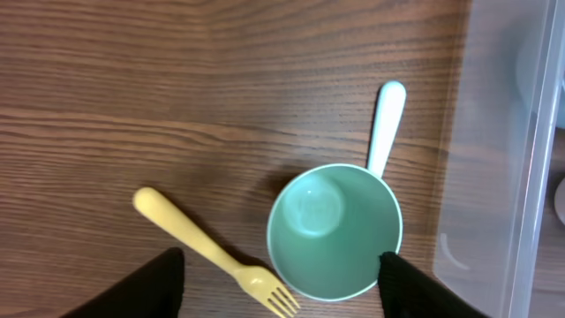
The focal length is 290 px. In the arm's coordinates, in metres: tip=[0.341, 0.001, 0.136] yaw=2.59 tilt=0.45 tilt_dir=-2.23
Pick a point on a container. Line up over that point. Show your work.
Container: pixel (500, 120)
Going straight down, the gripper lands at: (275, 218)
Gap right in the image ≈ 0.140 m
Gap up in the image ≈ 0.060 m
Image right, in the arm's axes = (cos(yaw), sin(yaw)) = (cos(2.59), sin(2.59)) = (-0.852, 0.524)
Image up, in the arm's axes = (-sin(yaw), cos(yaw)) = (-0.524, -0.852)
Move = gap right · image right + gap up · image up = 0.140 · (-0.852, 0.524) + 0.060 · (-0.524, -0.852) = (-0.151, 0.022) m
Goal = tip + move = (0.341, 0.001) + (-0.151, 0.022) = (0.190, 0.023) m
Distance to move = √((-0.151)² + 0.022²) = 0.153 m
Lined up before moving (within 0.02 m)? 0.153 ≥ 0.02, so no
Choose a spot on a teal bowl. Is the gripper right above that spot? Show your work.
Teal bowl: pixel (334, 228)
Going straight down, the gripper lands at: (275, 218)
Gap right in the image ≈ 0.049 m
Gap up in the image ≈ -0.021 m
Image right, in the arm's axes = (cos(yaw), sin(yaw)) = (cos(2.59), sin(2.59)) = (-0.852, 0.524)
Image up, in the arm's axes = (-sin(yaw), cos(yaw)) = (-0.524, -0.852)
Move = gap right · image right + gap up · image up = 0.049 · (-0.852, 0.524) + (-0.021) · (-0.524, -0.852) = (-0.031, 0.044) m
Goal = tip + move = (0.341, 0.001) + (-0.031, 0.044) = (0.310, 0.045) m
Distance to move = √((-0.031)² + 0.044²) = 0.054 m
Lined up (within 0.02 m)? 0.054 ≥ 0.02, so no
